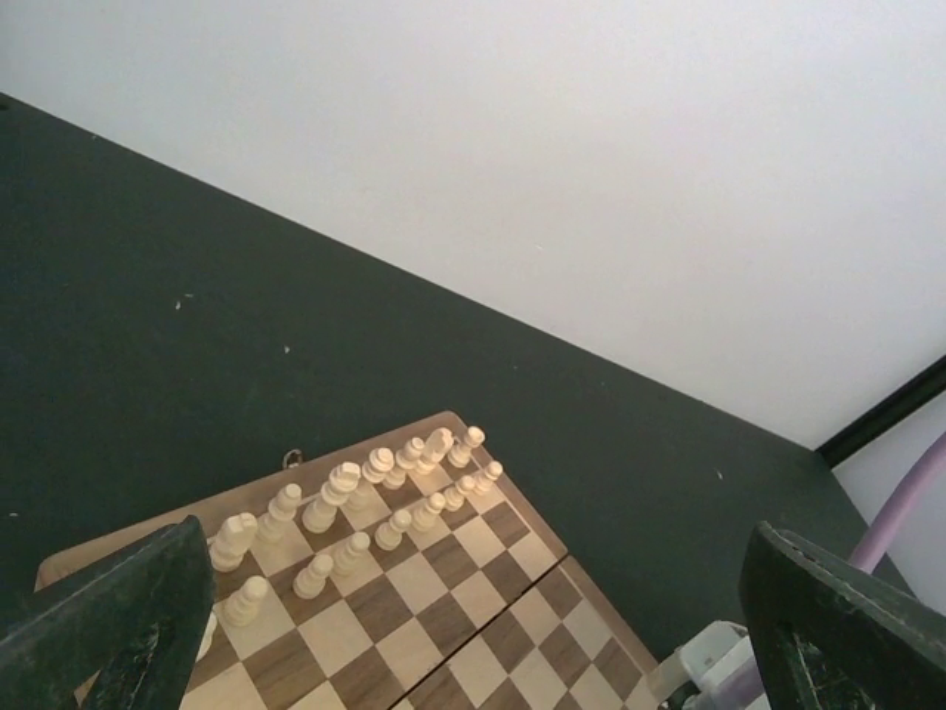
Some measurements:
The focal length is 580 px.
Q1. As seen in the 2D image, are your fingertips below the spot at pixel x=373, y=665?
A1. no

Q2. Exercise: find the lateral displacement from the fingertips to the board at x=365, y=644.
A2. 6.0cm left

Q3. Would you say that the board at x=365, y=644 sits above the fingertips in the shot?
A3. no

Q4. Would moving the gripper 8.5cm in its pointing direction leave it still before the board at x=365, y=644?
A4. yes

